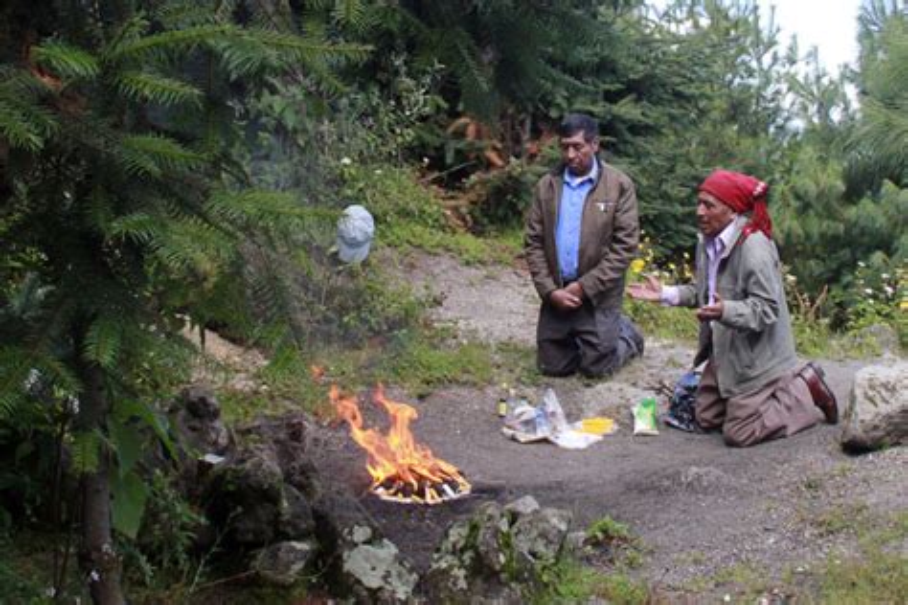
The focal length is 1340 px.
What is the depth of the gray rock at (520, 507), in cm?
585.2
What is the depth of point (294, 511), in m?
5.58
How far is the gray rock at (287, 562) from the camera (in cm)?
538.7
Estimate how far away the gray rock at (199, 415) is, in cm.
642.6
